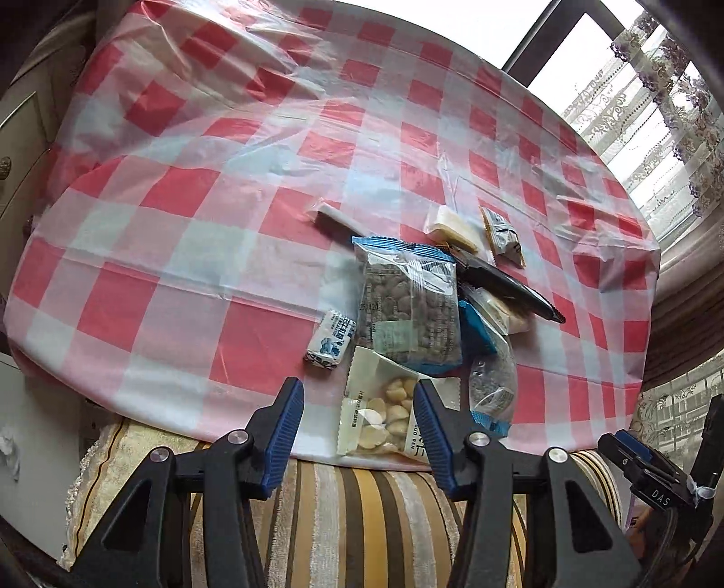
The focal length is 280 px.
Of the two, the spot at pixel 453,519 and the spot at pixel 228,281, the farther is the spot at pixel 228,281.
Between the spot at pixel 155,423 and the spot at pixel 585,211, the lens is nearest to the spot at pixel 155,423.
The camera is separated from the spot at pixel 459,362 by 18.1 centimeters.
